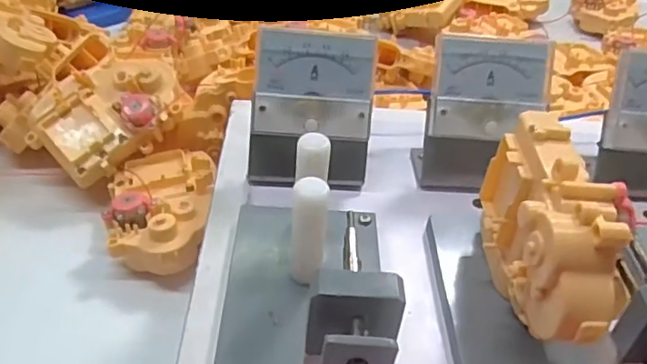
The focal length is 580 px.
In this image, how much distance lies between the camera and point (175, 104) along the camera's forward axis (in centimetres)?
40.1

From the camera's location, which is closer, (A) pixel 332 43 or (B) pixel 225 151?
(A) pixel 332 43

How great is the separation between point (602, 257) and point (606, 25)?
0.573m

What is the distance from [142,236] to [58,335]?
6.9cm

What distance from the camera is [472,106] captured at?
320 mm

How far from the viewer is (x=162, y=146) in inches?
15.99

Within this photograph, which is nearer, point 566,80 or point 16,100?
point 16,100

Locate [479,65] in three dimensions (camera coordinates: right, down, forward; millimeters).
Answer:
(86, -64, 320)

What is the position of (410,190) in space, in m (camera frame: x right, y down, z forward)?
(0.050, 0.005, 0.333)

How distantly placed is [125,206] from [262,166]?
9.1 cm

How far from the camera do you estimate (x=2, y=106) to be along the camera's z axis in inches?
16.21

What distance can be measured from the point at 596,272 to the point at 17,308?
30.2 cm

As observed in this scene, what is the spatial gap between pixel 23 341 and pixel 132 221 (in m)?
0.086

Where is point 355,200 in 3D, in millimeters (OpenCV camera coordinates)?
(18, 10, 322)

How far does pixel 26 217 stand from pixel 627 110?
0.379 metres

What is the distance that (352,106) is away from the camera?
316 millimetres

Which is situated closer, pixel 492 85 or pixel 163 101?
pixel 492 85

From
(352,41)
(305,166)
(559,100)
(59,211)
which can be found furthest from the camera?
(559,100)

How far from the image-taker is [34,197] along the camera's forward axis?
40.6 centimetres

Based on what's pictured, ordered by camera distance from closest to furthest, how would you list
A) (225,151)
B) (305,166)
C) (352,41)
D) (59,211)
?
1. (305,166)
2. (352,41)
3. (225,151)
4. (59,211)

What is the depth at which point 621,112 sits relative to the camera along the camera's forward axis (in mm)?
325

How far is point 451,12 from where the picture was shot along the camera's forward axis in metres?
0.614

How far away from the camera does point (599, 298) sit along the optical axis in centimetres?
19.9
